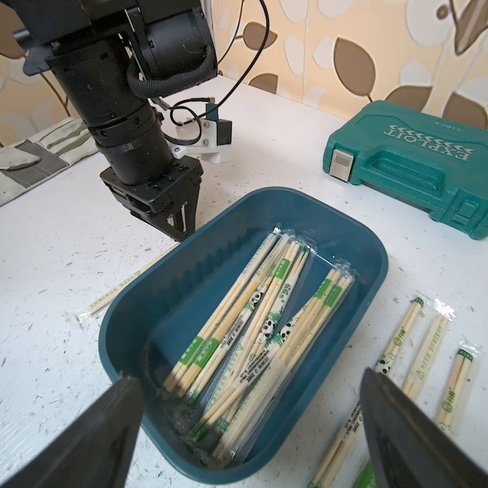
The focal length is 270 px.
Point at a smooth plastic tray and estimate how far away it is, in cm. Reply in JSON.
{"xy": [157, 316], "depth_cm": 27.5}
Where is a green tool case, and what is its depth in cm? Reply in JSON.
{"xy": [447, 166], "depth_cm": 37.0}
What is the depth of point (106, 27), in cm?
19.4
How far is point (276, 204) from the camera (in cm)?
33.5
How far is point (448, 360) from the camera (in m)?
0.260
